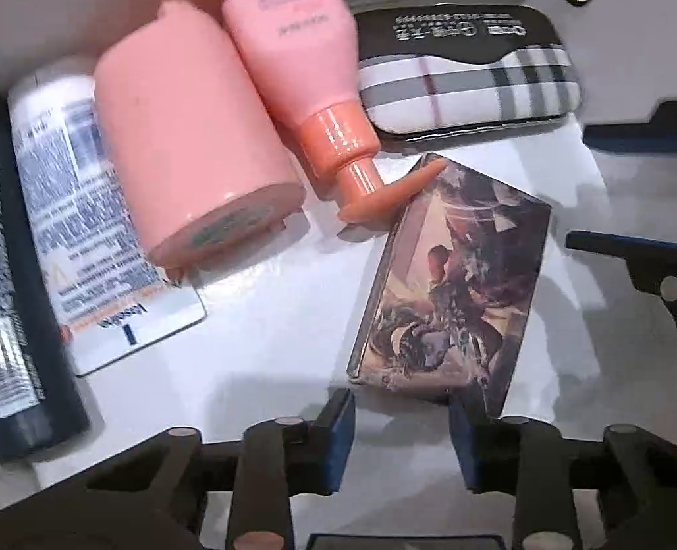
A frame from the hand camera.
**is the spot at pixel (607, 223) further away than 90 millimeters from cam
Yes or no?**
Yes

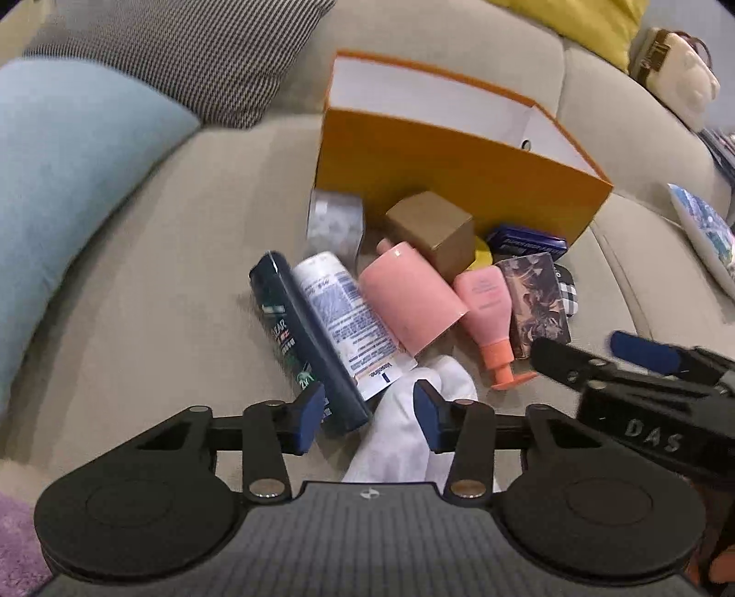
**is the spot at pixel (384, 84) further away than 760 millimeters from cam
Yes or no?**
No

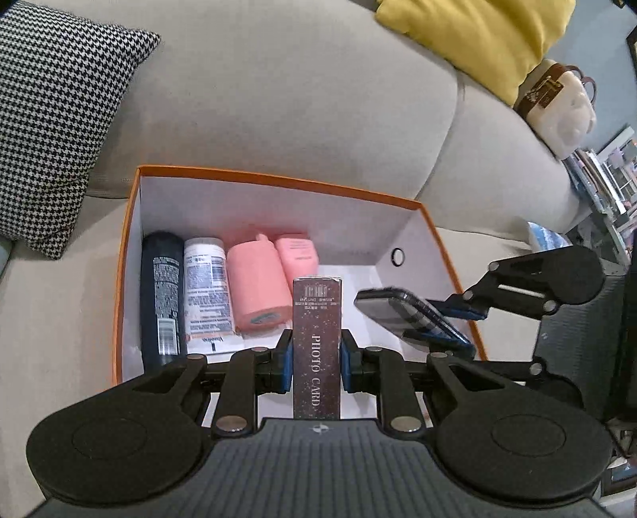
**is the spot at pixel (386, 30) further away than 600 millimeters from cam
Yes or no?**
No

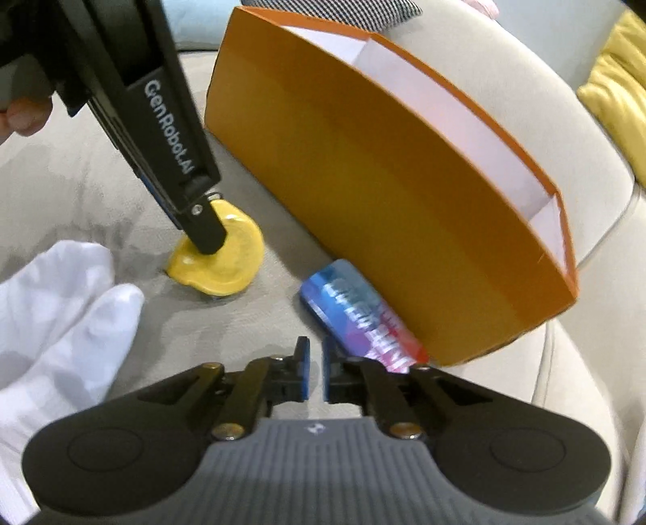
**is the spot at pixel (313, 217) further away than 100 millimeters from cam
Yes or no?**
Yes

